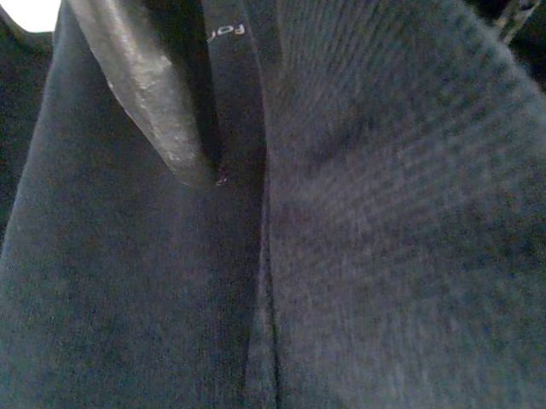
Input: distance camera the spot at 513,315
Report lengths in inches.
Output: 3.0 inches.
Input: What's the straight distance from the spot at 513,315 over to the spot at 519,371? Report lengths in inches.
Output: 0.5 inches.
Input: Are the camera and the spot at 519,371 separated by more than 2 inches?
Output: Yes.
